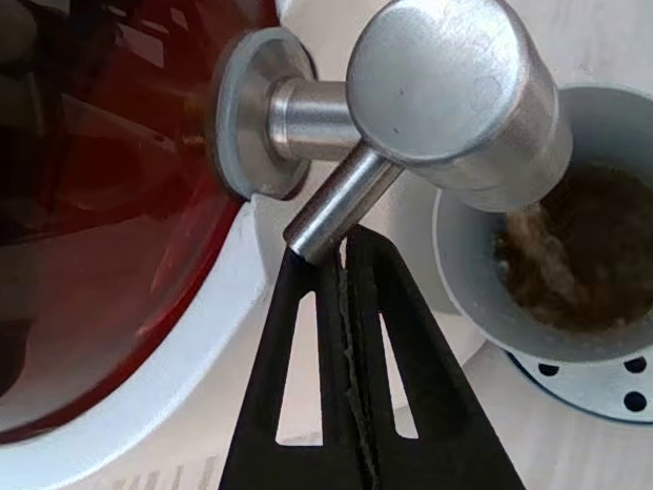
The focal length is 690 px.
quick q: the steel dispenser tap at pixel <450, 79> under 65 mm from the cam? no
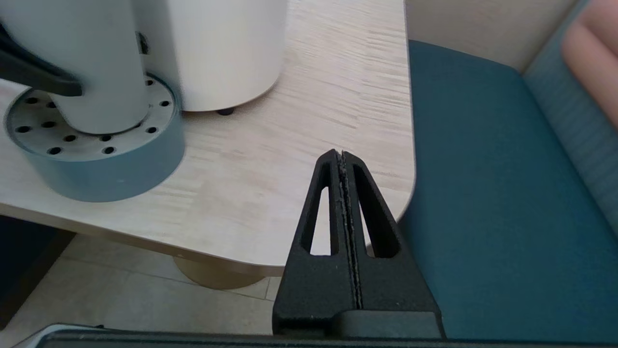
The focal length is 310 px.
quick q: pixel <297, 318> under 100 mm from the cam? yes
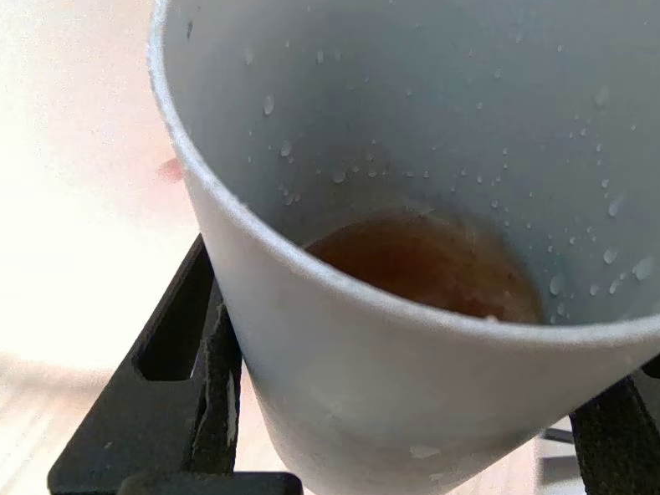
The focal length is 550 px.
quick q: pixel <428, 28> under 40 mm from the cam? no
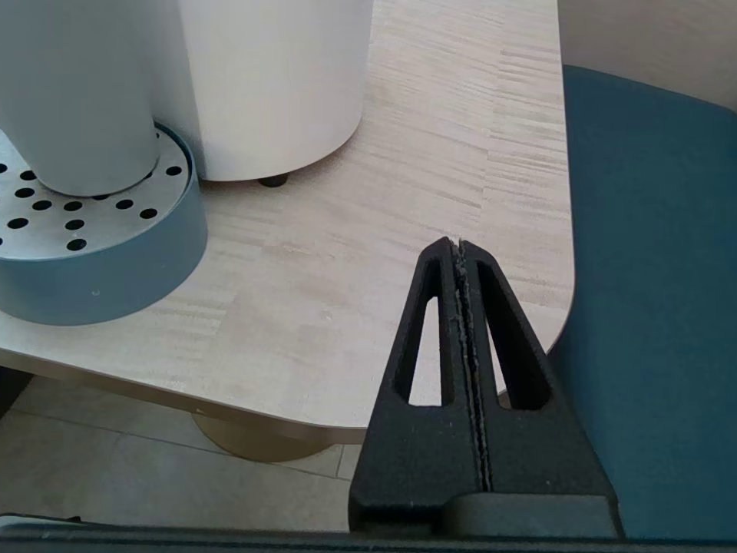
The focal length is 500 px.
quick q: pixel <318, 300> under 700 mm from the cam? yes
